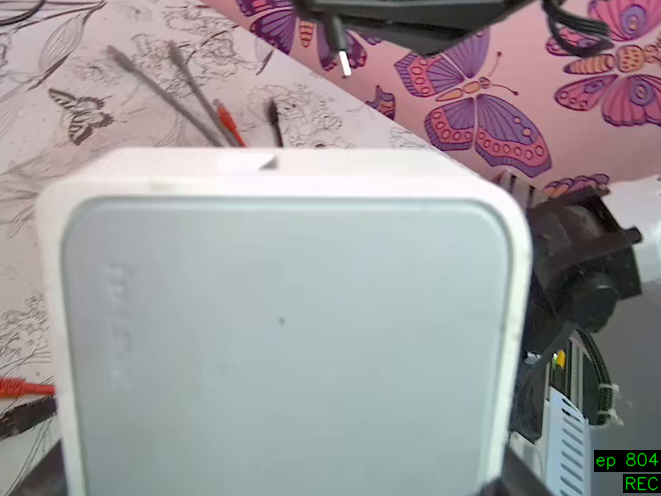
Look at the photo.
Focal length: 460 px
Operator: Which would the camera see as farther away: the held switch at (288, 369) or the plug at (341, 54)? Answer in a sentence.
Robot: Between the held switch at (288, 369) and the plug at (341, 54), the one lying at greater depth is the plug.
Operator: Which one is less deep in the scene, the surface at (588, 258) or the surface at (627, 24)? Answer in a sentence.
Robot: Of the surface at (588, 258) and the surface at (627, 24), nearest the camera position is the surface at (588, 258).
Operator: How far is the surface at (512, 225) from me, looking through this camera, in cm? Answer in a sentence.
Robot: Along the camera's viewing axis, the surface at (512, 225) is 6.8 centimeters out.
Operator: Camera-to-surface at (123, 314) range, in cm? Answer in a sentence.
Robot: Measured from the camera, the surface at (123, 314) is 6.4 centimeters away.
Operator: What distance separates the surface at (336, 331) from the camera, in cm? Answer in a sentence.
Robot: As far as I can tell, the surface at (336, 331) is 7.0 centimeters from the camera.
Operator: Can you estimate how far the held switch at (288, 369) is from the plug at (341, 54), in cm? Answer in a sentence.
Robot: Measured in 3D, the distance from the plug at (341, 54) to the held switch at (288, 369) is 13.5 centimeters.
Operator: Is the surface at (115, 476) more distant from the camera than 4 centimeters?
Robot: Yes
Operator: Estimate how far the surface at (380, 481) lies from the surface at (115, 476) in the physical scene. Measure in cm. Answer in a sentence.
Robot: Measured in 3D, the distance from the surface at (115, 476) to the surface at (380, 481) is 4.1 centimeters.
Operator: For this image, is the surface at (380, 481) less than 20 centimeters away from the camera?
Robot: Yes
